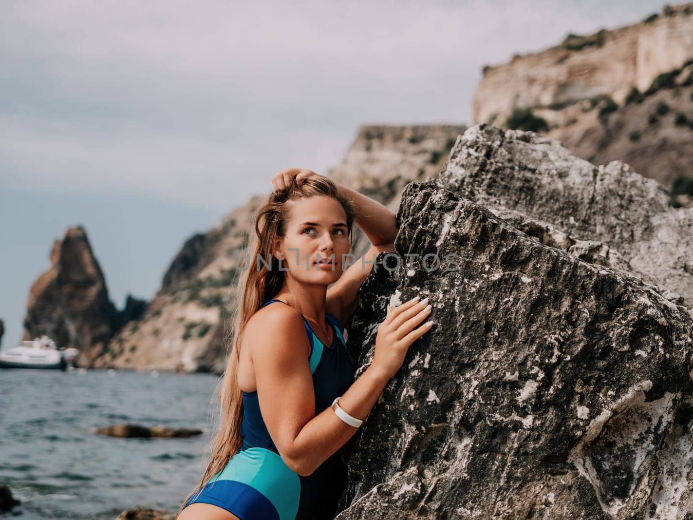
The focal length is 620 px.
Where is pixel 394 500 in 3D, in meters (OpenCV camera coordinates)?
(0.19, 0.96, 2.49)

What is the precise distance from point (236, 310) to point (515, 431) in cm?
142

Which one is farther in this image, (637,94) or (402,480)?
(637,94)

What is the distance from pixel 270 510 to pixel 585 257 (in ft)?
6.14

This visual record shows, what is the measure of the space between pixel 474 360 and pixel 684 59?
52418 millimetres

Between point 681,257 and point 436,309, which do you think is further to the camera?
point 681,257

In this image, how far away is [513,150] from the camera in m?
3.83

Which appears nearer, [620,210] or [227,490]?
[227,490]

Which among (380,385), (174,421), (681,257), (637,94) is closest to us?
(380,385)

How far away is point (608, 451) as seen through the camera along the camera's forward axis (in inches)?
98.4

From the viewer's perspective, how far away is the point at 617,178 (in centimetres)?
399

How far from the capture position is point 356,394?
2471mm

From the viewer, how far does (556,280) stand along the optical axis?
96.6 inches

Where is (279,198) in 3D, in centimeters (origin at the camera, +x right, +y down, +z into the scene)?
(-32, -29, 294)

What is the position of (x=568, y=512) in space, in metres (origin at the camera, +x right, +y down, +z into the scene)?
(0.86, 0.98, 2.41)

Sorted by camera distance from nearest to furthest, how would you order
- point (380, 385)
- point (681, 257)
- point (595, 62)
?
1. point (380, 385)
2. point (681, 257)
3. point (595, 62)

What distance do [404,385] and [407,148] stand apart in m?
77.2

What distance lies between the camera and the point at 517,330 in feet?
8.07

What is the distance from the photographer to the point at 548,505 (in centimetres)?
242

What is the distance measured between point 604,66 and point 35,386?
54504 millimetres

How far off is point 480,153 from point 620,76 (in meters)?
56.6

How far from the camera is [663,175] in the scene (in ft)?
112

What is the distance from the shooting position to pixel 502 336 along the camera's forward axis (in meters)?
2.47
